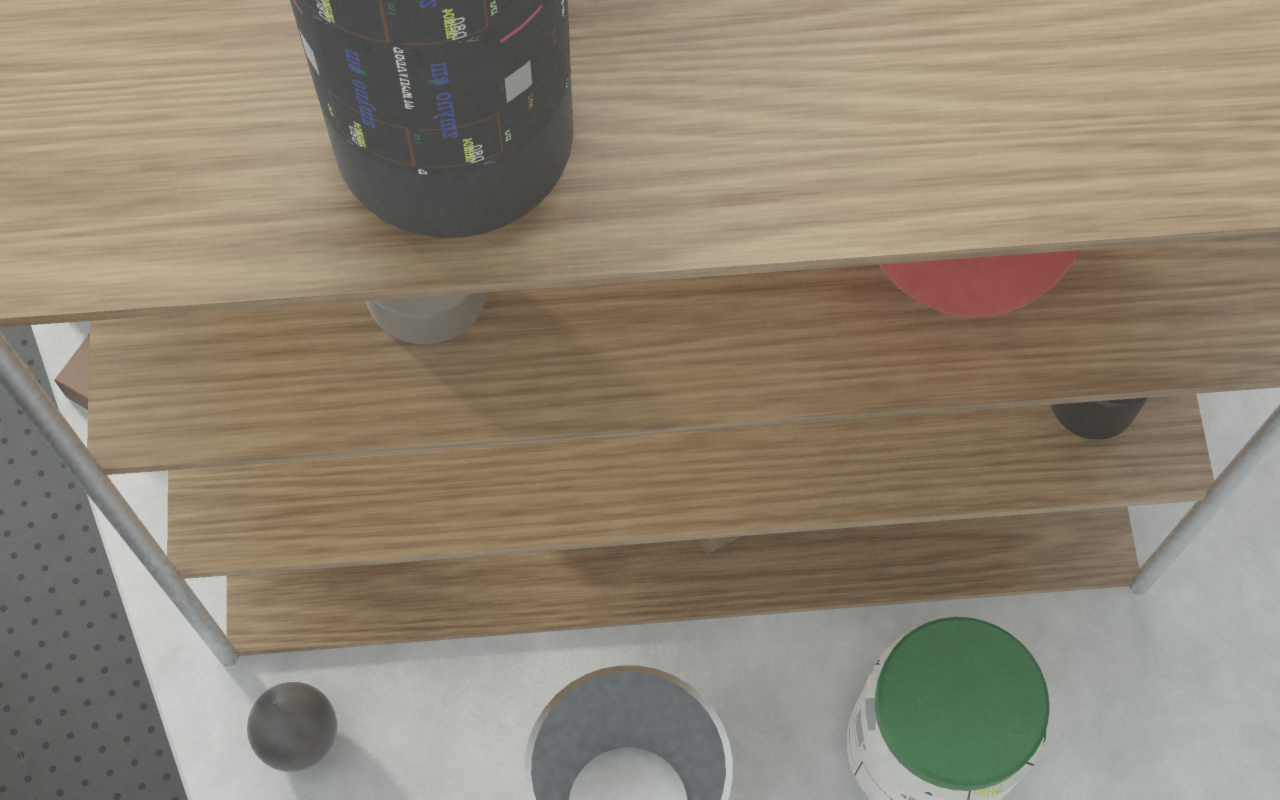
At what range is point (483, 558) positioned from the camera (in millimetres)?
967

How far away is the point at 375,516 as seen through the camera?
0.83m

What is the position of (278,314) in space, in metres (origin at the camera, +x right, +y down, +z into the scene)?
(-0.137, -0.032, 0.725)

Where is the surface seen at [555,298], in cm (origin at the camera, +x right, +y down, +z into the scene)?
(-3.2, -3.9, 72.8)

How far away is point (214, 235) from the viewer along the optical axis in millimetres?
589

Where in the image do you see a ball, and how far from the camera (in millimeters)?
(292, 726), 898 millimeters

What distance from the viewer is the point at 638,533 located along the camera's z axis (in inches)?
32.79

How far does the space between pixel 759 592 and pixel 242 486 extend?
271 millimetres

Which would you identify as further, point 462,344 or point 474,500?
point 474,500

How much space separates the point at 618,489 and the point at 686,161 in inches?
10.52

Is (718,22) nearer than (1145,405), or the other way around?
(718,22)

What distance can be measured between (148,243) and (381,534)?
10.60 inches

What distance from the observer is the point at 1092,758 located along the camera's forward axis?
93.7 centimetres

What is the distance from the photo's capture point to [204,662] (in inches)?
37.48

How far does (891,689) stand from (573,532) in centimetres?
15.7

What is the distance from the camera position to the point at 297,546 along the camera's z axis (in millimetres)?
830

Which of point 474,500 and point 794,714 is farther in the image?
point 794,714

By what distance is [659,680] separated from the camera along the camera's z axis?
2.793 feet
